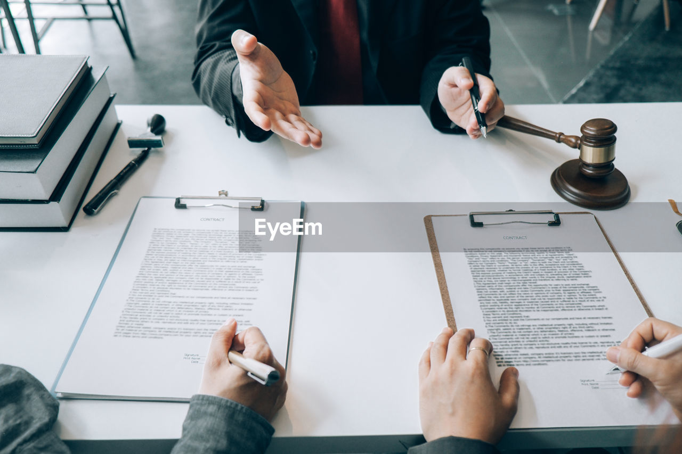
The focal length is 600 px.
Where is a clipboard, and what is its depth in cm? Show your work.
Location: (177, 305)
Opposite edges: (61, 397), (300, 201)
Size in the image = √((300 - 61)² + (397 - 201)²) = 309 px
Physical size ≈ 34.8 cm
Distance = focal length × physical size / size in the image = 600 × 34.8 / 309 = 67.6 cm
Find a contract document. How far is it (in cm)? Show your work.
Location: (545, 313)
Opposite edges: (467, 216), (635, 423)
Size in the image = √((635 - 467)² + (423 - 216)²) = 267 px
Physical size ≈ 30.0 cm
Distance = focal length × physical size / size in the image = 600 × 30.0 / 267 = 67.4 cm
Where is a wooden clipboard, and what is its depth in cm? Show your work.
Location: (445, 283)
Opposite edges: (435, 263), (626, 269)
Size in the image = √((626 - 435)² + (269 - 263)²) = 191 px
Physical size ≈ 22.7 cm
Distance = focal length × physical size / size in the image = 600 × 22.7 / 191 = 71.3 cm
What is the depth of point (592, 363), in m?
0.630
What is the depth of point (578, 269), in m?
0.718
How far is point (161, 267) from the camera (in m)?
0.711
